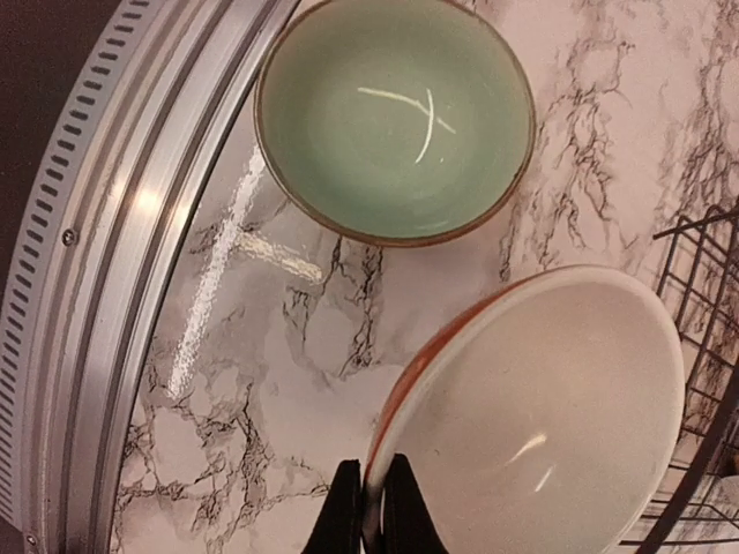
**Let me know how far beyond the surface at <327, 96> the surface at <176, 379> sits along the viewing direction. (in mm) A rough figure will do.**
Around 38 mm

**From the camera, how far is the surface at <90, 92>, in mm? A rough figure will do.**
Around 202 mm

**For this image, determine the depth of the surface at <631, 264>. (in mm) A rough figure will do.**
Around 225 mm

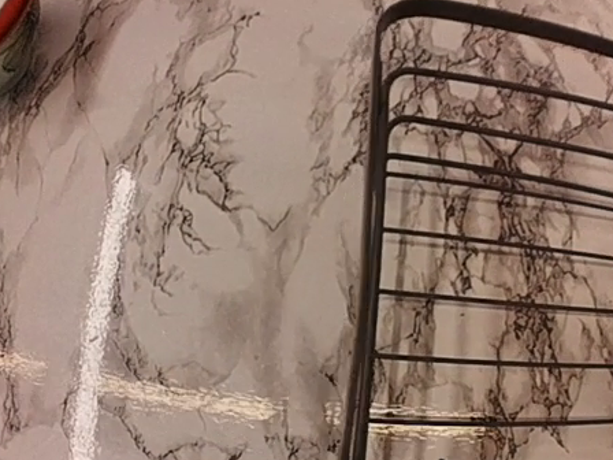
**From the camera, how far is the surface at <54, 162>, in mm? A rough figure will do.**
Around 267 mm

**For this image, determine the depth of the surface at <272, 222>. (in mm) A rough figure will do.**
Around 253 mm

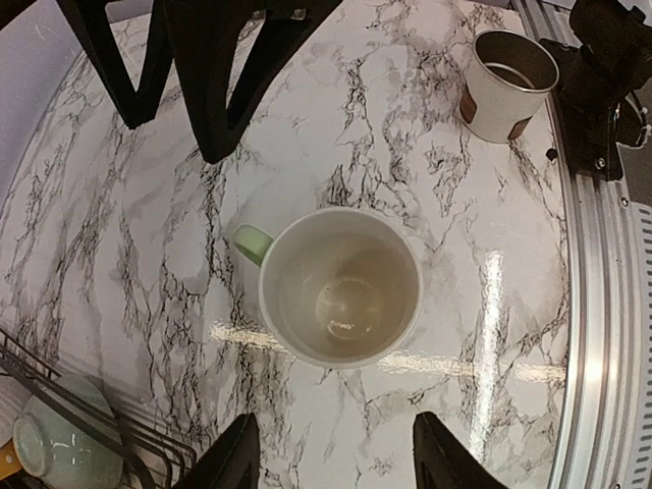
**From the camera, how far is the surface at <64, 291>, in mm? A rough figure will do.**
Around 293 mm

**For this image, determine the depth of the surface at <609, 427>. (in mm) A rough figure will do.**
Around 206 mm

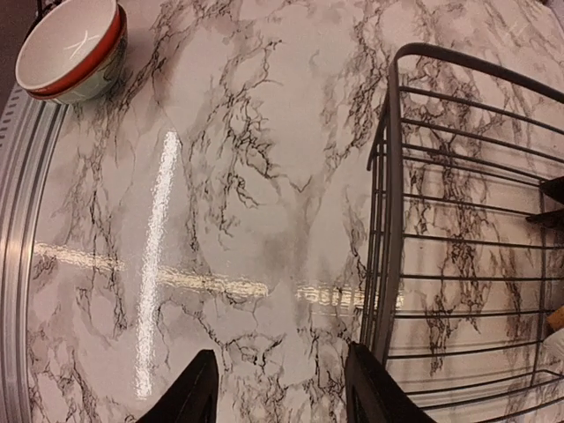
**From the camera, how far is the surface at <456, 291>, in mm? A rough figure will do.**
Around 220 mm

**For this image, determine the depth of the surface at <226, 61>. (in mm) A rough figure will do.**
Around 270 mm

